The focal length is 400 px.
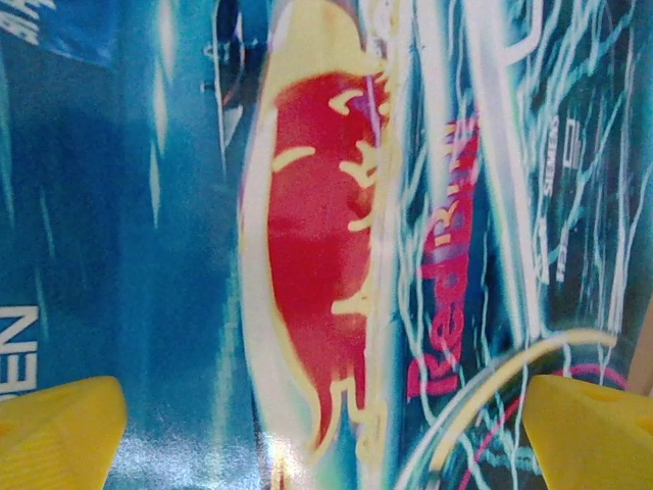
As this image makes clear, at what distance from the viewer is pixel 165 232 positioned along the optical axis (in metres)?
0.098

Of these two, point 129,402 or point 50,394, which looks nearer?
point 50,394

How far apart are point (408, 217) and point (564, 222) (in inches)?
3.16

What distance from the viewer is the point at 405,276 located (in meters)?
0.132

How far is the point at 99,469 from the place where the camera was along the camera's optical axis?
3.33 inches

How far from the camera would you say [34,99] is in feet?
0.270

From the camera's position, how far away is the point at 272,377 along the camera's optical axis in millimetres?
118

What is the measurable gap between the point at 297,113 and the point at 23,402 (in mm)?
88

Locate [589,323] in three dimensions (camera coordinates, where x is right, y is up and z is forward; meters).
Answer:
(0.125, -0.036, 0.185)

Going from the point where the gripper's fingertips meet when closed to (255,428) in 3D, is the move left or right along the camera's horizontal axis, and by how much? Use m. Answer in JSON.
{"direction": "left", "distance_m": 0.020}

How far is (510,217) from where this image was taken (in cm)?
15.0

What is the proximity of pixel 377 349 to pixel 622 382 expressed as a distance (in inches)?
6.44

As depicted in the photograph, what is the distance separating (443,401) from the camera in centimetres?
15.1

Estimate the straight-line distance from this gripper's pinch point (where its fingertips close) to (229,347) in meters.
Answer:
0.032

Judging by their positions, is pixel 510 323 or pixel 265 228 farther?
pixel 510 323

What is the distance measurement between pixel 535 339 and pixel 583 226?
5.3cm

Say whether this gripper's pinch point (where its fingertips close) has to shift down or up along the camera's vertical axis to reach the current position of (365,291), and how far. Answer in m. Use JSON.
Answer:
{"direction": "up", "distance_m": 0.021}

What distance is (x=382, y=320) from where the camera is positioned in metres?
0.131

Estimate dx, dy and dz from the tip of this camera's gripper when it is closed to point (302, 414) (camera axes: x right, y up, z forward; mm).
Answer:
(-6, -17, 32)

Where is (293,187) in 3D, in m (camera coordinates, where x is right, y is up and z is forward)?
(-0.007, 0.016, 0.110)

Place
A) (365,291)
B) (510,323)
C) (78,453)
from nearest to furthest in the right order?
(78,453)
(365,291)
(510,323)

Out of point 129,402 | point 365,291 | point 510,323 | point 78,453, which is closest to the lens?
point 78,453

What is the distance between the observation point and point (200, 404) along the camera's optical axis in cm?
10.9

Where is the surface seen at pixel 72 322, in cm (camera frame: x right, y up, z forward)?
(-5.8, -1.8, 9.2)

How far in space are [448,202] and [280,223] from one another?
60 mm

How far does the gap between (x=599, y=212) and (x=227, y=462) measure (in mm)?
178

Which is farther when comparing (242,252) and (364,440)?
(364,440)
